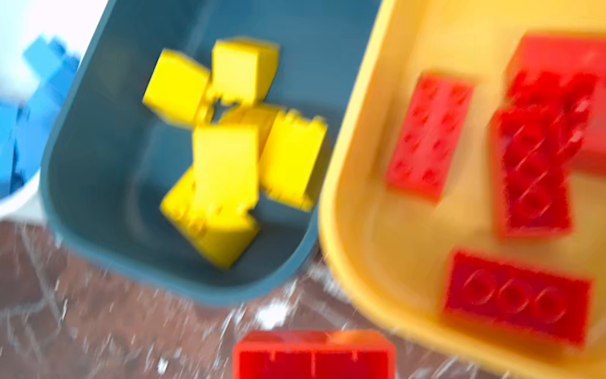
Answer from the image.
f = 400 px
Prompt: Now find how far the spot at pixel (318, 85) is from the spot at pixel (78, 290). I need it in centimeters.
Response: 21.2 centimeters.

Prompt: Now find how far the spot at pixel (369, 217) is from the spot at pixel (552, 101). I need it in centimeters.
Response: 11.3 centimeters.

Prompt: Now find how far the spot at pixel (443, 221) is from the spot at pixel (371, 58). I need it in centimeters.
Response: 9.6 centimeters.

